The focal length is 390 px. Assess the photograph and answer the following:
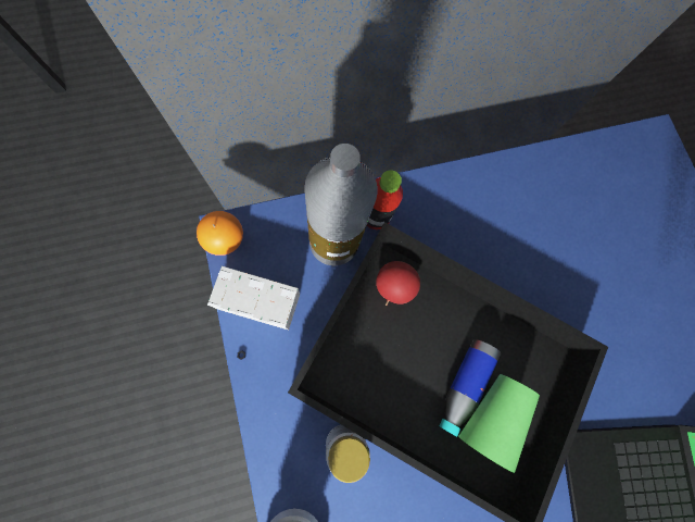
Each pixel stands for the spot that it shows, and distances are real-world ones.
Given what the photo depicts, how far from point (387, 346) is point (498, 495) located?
0.943 ft

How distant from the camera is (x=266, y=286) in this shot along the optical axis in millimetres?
600

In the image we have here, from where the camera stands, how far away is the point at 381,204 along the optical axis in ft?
1.967

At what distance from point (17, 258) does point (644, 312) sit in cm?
203.5

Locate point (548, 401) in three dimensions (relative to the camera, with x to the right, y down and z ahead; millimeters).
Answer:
(338, 236, 656)

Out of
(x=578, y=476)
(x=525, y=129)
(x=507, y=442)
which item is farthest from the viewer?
(x=525, y=129)

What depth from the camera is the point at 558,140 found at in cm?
77.6

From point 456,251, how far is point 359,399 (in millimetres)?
309

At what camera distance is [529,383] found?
66.1cm

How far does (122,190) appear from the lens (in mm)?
1647

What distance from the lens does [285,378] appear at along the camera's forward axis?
2.094 feet

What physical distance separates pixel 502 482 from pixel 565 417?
144mm

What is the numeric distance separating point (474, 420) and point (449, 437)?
69 mm

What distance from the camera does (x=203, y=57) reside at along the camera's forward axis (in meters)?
0.553

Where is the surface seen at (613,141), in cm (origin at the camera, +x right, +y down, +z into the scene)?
(53.2, -23.8, 78.4)

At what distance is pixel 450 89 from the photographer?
79.4 cm

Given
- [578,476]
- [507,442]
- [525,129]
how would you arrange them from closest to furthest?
[507,442], [578,476], [525,129]

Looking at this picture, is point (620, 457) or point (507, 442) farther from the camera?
point (620, 457)

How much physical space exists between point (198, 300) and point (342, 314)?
1078 millimetres

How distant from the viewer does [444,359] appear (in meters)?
0.660

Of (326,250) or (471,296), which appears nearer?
(326,250)

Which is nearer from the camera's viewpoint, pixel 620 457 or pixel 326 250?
pixel 326 250

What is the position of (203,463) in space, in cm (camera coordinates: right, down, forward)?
(-52.8, 74.3, 143.4)
